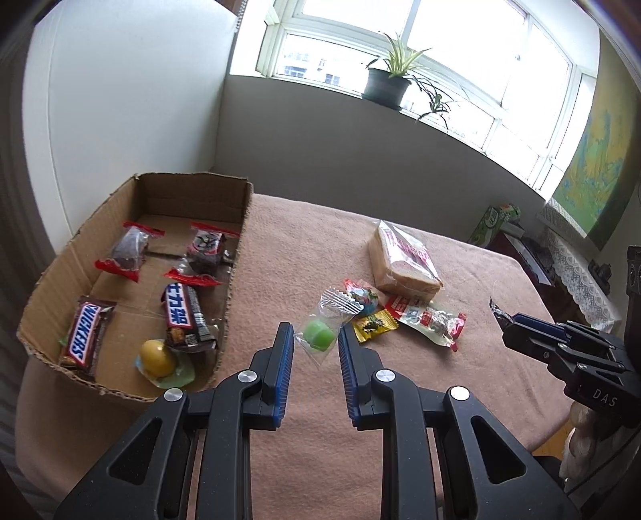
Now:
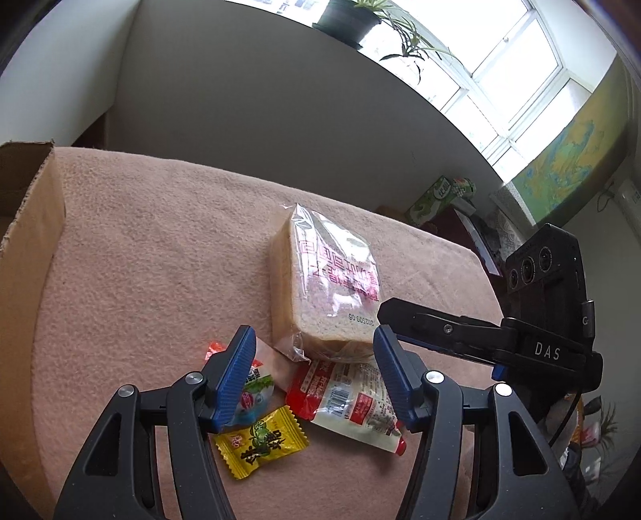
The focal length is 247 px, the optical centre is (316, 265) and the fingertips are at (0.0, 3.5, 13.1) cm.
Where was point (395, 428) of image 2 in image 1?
[448, 333]
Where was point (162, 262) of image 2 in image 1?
[313, 248]
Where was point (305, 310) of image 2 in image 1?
[392, 263]
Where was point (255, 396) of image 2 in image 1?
[370, 300]
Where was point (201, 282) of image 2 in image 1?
[335, 258]
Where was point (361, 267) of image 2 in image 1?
[419, 250]
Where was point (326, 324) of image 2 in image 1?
[403, 270]
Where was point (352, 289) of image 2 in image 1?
[415, 258]
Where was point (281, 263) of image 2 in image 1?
[376, 247]
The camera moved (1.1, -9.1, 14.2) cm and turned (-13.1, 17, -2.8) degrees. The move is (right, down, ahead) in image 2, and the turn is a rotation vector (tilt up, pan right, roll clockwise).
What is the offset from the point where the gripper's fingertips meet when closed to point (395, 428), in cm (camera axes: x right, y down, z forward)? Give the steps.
Same point in image 1: (448, 333)
Lens distortion: too large to triangulate
Estimated depth ≈ 13.5 cm
Right of the camera ≈ 5.4 cm
Down from the camera ≈ 11.0 cm
From the fingertips = (right, down, depth) - fingertips = (5.4, 11.0, 13.5) - (0.0, 3.5, 13.1) = (5.4, 7.5, 0.4) cm
Between the fingers? no
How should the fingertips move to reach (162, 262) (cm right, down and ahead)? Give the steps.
Same point in image 1: (313, 248)
Lens distortion: noticeable, but triangulation still works here
Corrected for the turn = (313, 248) rotated by (13.1, -17, 2.8) degrees = (237, 184)
Parallax in y = 184 - 262 = -78 px
Pixels from centre = 184 - 265 = -81 px
Depth = (focal length · move down - pixels from centre · move ahead) / parallax = (247 · (-9.1) - (-81) · 14.2) / (-78) = (-2247.7 - (-1150.2)) / (-78) = -1097.5 / (-78) = 14.1 cm
Right of the camera ≈ -10.1 cm
Down from the camera ≈ -0.2 cm
From the fingertips = (right, down, depth) - fingertips = (-10.1, -0.2, 14.1) - (0.0, 3.5, 13.1) = (-10.1, -3.7, 1.0) cm
Between the fingers? no
